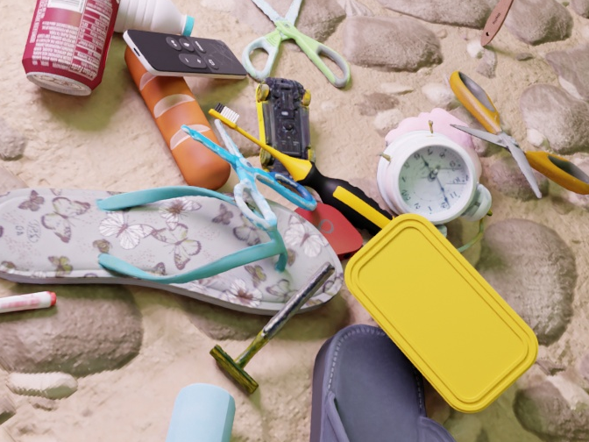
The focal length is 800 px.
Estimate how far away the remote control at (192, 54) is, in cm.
70.0
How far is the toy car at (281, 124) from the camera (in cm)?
71.6
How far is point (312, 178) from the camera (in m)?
0.667
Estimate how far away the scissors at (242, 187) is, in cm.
62.4
